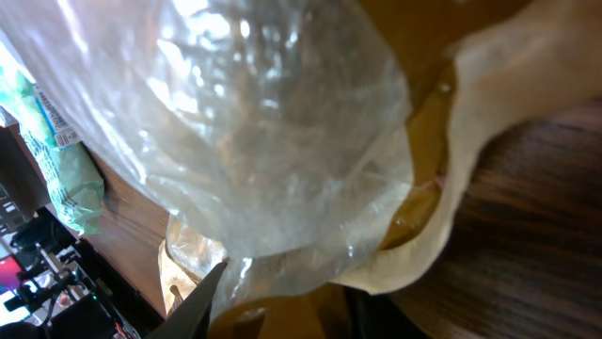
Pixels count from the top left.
- the surface at (295, 22) to the surface at (172, 53) straight line: 4 centimeters
- the surface at (562, 298) to the surface at (118, 58) straight line: 13 centimeters
- the surface at (78, 170) to the surface at (343, 138) straight line: 23 centimeters
- depth reading for the surface at (343, 138): 7 centimeters
- the surface at (118, 58)/the surface at (310, 64) closer to camera: The surface at (310, 64)
- the surface at (295, 22) distance from viewpoint: 6 centimeters
- the surface at (562, 298) distance from lens: 6 centimeters
- depth reading for the surface at (78, 170): 22 centimeters
